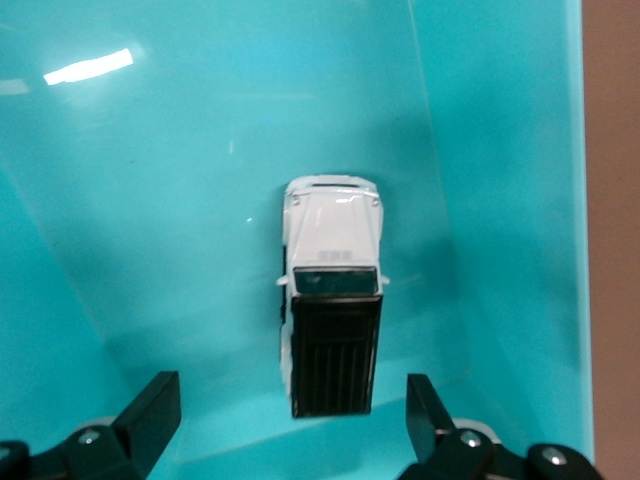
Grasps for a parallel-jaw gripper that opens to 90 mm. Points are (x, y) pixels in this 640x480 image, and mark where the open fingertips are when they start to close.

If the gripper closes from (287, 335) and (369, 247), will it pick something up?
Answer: No

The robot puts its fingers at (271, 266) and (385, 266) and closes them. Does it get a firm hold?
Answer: Yes

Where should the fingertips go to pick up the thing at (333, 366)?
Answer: [[265, 290], [387, 294]]

